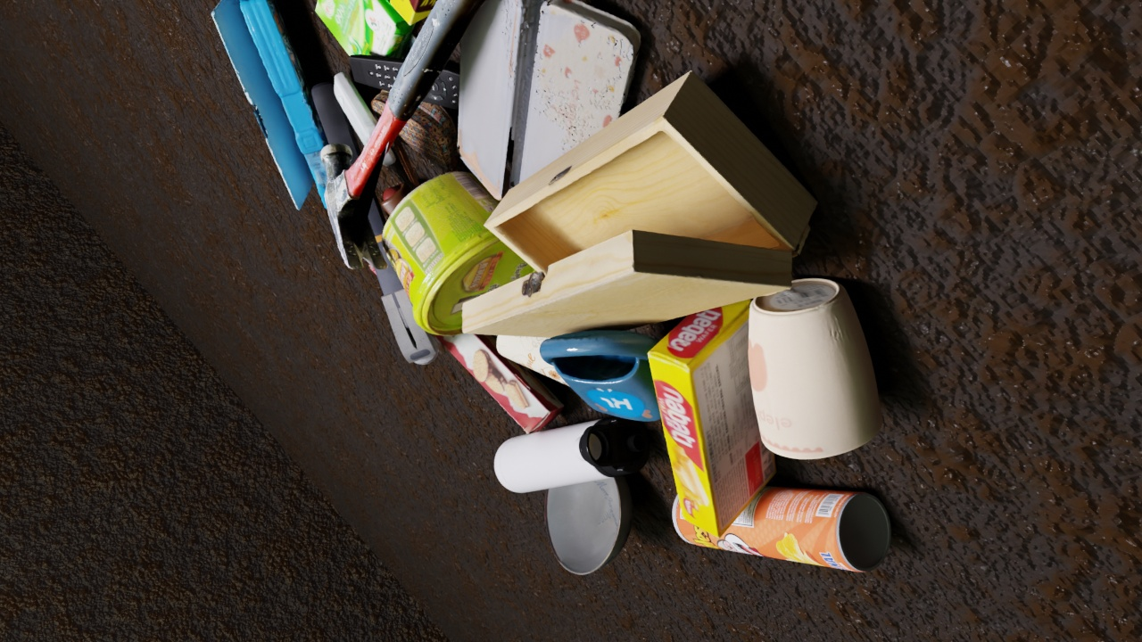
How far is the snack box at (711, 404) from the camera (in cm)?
67.1
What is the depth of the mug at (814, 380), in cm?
57.7
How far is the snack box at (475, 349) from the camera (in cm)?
95.8
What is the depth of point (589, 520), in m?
0.95
